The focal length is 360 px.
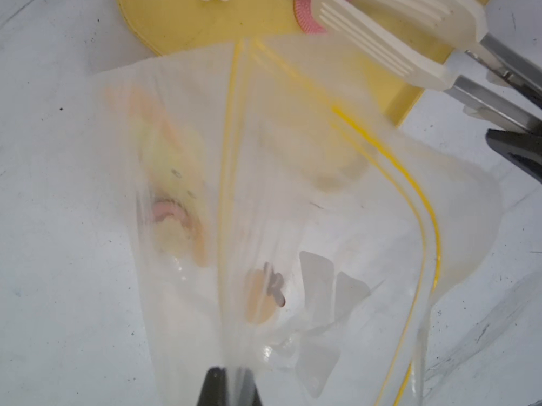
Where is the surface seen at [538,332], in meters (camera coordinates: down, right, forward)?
(0.122, 0.268, 0.422)

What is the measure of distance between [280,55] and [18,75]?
6.85 inches

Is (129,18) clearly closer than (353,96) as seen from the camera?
Yes

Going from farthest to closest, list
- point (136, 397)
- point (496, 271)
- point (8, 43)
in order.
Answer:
1. point (496, 271)
2. point (136, 397)
3. point (8, 43)

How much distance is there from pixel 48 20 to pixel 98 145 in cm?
7.8

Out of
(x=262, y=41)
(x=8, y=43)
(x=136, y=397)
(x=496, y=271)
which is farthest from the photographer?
(x=496, y=271)

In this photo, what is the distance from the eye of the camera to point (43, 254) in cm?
23.4

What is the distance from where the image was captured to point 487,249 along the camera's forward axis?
372 mm

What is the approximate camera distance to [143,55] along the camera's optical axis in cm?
22.7

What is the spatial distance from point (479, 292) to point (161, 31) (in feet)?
1.18

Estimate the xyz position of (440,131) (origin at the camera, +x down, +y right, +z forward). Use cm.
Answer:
(-5.8, 13.9, 32.5)

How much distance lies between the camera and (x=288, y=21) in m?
0.26

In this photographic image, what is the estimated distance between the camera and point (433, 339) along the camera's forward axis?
1.230 feet

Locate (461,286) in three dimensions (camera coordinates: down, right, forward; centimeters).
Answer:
(7.1, 17.3, 37.2)

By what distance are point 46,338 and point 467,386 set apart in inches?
15.51

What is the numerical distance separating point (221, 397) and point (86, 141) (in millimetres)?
199

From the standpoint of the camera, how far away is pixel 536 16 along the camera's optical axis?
1.085ft

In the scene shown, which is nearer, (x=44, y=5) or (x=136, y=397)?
(x=44, y=5)

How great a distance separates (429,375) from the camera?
1.261 ft

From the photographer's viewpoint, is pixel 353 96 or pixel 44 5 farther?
pixel 353 96

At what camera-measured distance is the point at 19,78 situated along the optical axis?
0.670 ft

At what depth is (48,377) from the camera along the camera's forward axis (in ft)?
0.84

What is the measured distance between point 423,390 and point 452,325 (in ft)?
0.21
